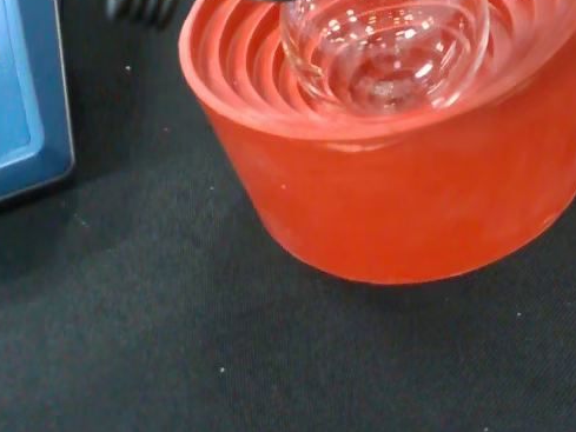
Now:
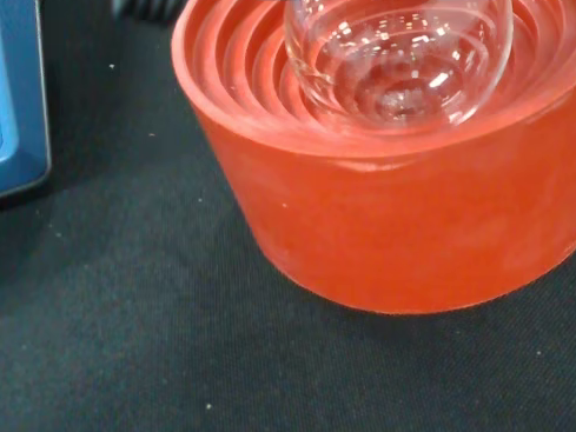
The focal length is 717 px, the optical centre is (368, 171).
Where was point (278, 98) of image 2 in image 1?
[278, 92]
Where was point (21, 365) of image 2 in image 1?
[53, 340]
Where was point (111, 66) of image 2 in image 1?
[127, 68]
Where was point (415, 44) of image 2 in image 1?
[398, 37]
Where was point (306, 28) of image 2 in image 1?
[300, 27]
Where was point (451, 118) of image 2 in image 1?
[434, 103]
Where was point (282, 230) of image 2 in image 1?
[283, 209]
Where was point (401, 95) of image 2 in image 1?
[391, 85]
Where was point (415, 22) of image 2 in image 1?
[401, 18]
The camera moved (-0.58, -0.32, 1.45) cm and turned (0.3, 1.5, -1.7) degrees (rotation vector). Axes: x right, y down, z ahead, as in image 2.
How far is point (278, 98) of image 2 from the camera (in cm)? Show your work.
Same point in image 1: (278, 92)
Lens distortion: small
Without the rotation = (278, 92) rotated by (-0.3, -1.5, 1.7) degrees = (261, 93)
Parallax in x = 261 − 278 = -17 px
Pixels from centre = 261 − 368 = -107 px
Depth = (focal length × move right − pixels from centre × move ahead) ÷ parallax = (717 × (-0.58) − (-107) × 1.45) ÷ (-17) = (-415.86 − (-155.15)) ÷ (-17) = -260.71 ÷ (-17) = 15.3 cm
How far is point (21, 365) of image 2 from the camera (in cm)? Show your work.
Same point in image 1: (53, 340)
Lens distortion: small
Without the rotation = (53, 340) rotated by (-0.3, -1.5, 1.7) degrees = (25, 336)
Parallax in y = 336 − 365 = -29 px
Pixels from centre = 336 − 171 = 165 px
Depth = (focal length × move down − pixels from centre × move ahead) ÷ parallax = (717 × (-0.32) − 165 × 1.45) ÷ (-29) = (-229.44 − 239.25) ÷ (-29) = -468.69 ÷ (-29) = 16.2 cm
